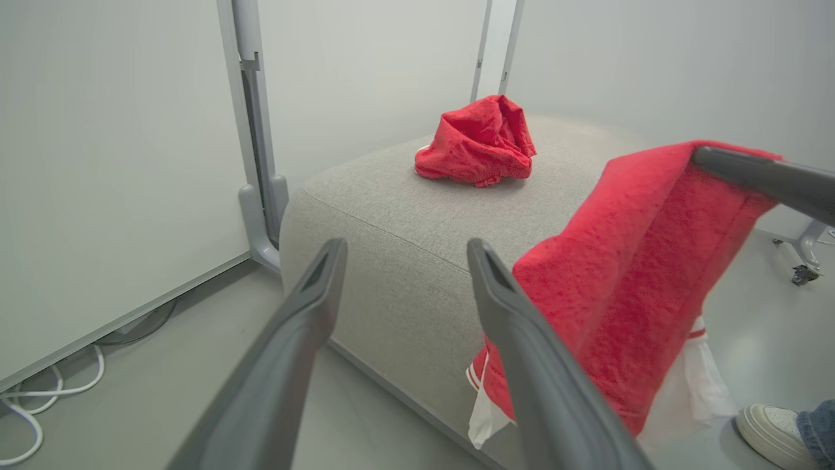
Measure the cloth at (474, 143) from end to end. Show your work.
Real span ~ 16.2 cm
Edge pixels: (415, 157), (528, 132)
Span in the image = sqrt((528 - 415)**2 + (157 - 132)**2) = 116 px
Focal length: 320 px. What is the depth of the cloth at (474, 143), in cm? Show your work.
Depth = focal length * real span / span in the image = 320 * 16.2 / 116 = 44.7 cm
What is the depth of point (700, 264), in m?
0.16
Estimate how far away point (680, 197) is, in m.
0.16
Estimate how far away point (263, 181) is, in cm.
74.2
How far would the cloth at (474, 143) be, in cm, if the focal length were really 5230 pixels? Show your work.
Depth = focal length * real span / span in the image = 5230 * 16.2 / 116 = 730.4 cm
